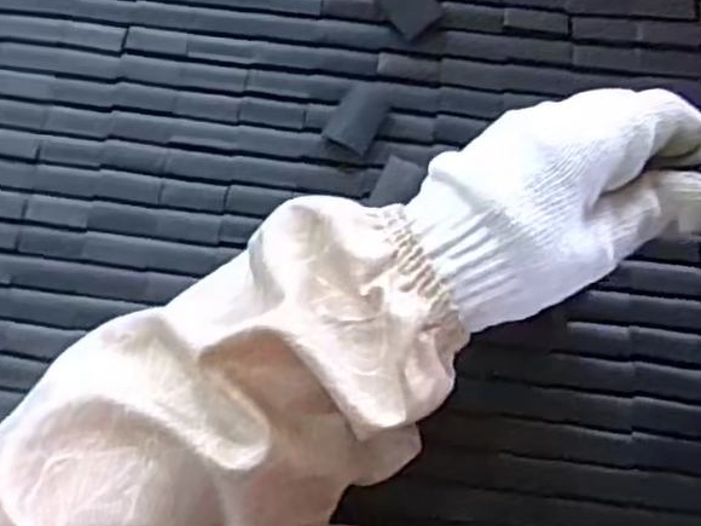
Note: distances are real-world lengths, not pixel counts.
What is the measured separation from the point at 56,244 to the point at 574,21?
0.901ft

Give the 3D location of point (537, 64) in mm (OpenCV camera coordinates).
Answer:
(92, -99, 391)

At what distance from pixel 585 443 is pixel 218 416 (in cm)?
16.8

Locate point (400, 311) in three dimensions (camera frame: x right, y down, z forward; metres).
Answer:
(0.017, 0.015, 0.278)

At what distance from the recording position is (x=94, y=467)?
0.301 metres

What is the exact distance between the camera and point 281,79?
0.389m

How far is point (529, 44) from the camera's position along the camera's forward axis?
0.392m

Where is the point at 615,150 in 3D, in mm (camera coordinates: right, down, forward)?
(95, -42, 289)

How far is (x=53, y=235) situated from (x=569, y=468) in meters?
0.258

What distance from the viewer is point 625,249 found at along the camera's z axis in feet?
1.004

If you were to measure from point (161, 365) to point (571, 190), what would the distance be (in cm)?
16.9

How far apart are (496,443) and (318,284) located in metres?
0.129

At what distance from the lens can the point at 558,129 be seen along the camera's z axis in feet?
0.979

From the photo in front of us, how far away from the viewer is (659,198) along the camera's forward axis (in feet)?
0.998

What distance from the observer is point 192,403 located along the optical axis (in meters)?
0.304

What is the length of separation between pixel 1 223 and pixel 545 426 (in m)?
0.268

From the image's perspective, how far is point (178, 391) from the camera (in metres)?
0.309

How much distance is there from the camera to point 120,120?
386 millimetres
